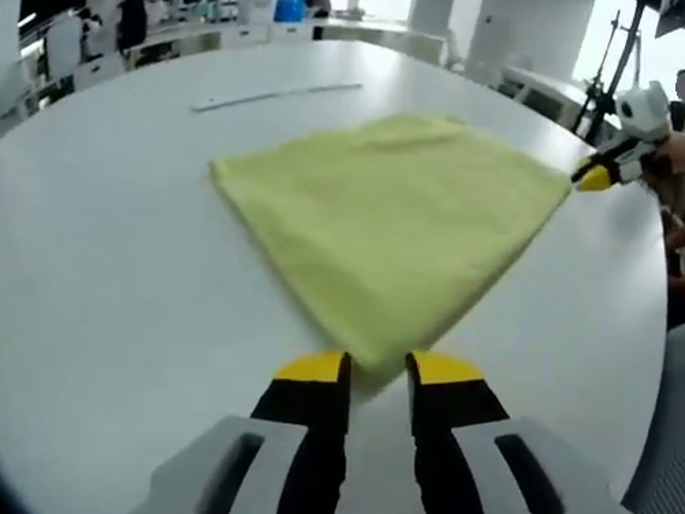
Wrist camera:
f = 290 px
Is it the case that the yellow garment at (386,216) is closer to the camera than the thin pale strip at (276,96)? Yep
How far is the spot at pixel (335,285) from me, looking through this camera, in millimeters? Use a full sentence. The spot at pixel (335,285) is at a depth of 162 millimeters.
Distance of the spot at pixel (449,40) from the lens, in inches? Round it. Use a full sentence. The z-distance from the camera to the spot at pixel (449,40) is 102 inches.
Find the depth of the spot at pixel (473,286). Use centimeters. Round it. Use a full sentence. The spot at pixel (473,286) has a depth from the camera of 17 centimeters.
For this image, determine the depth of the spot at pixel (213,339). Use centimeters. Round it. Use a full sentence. The camera is separated from the spot at pixel (213,339) by 14 centimeters.
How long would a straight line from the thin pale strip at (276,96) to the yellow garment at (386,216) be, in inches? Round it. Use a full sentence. The straight-line distance between the thin pale strip at (276,96) and the yellow garment at (386,216) is 12 inches.
